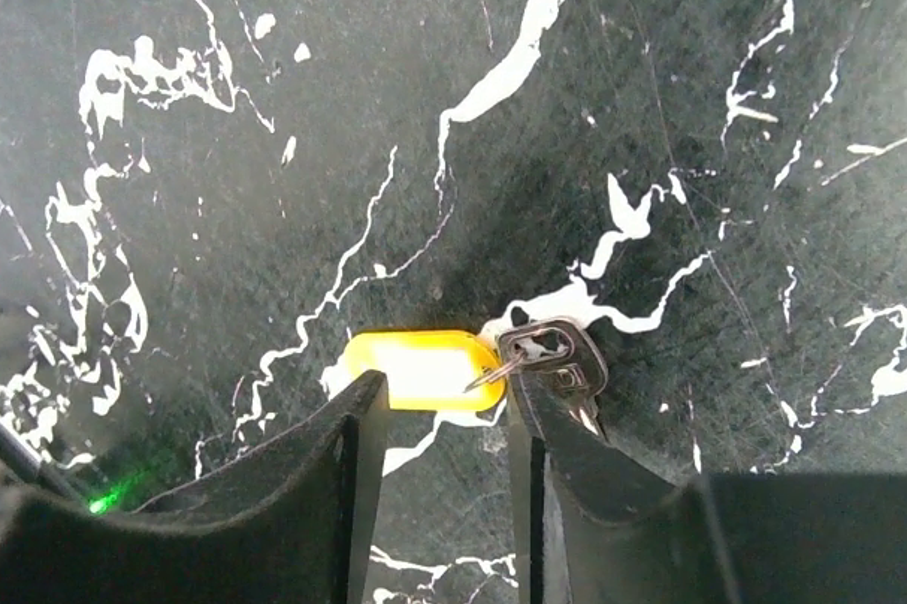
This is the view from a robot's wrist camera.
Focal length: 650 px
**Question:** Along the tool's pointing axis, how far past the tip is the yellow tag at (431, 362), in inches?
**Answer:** 0.4in

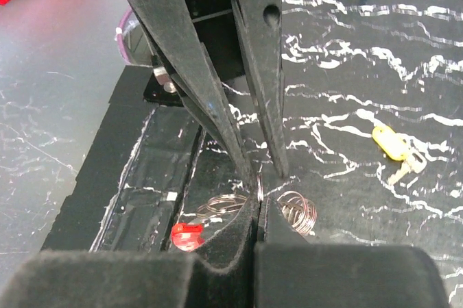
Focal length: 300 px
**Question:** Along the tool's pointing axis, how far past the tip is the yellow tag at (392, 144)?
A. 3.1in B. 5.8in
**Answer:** B

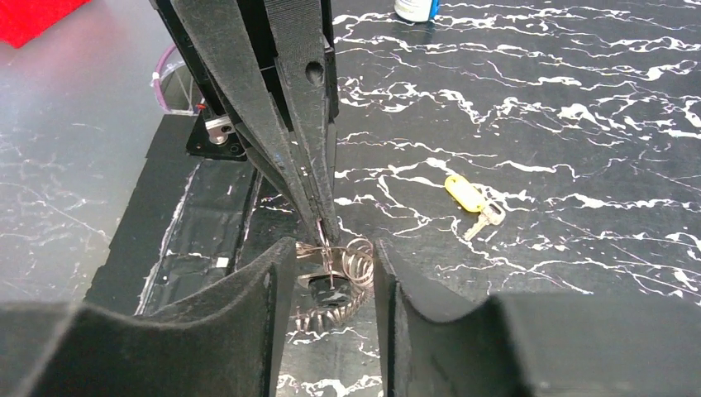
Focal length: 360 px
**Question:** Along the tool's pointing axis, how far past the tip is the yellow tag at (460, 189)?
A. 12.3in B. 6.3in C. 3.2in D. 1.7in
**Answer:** B

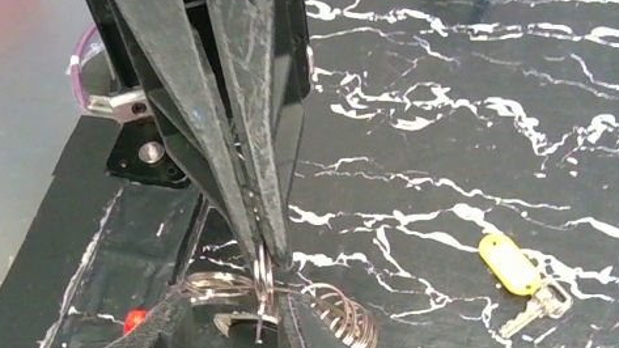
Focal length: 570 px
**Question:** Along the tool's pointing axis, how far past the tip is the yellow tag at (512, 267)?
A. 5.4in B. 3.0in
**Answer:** A

